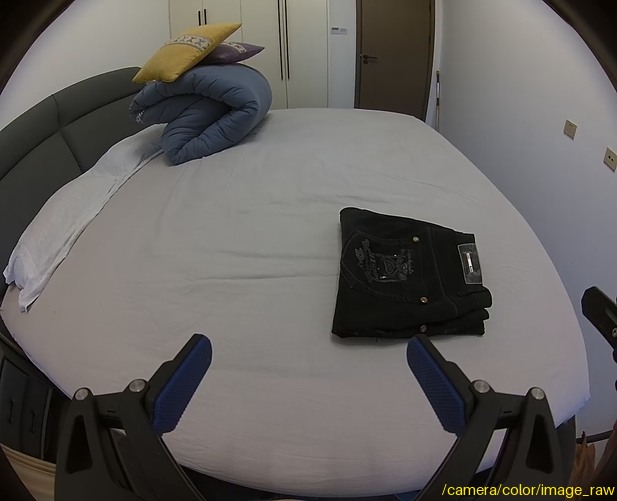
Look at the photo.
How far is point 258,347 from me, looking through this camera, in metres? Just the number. 0.33
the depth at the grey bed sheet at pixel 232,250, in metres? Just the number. 0.48
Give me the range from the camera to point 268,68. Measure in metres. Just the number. 1.79
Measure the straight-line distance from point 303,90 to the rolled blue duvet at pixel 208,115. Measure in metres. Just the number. 1.76
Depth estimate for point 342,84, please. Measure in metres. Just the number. 2.03
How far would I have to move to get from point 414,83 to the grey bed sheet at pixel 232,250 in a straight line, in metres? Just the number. 2.90
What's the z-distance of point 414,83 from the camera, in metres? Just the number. 1.93
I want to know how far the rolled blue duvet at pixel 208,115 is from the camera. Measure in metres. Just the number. 0.82
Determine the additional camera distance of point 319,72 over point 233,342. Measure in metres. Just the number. 1.55
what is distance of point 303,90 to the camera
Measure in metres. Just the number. 2.03
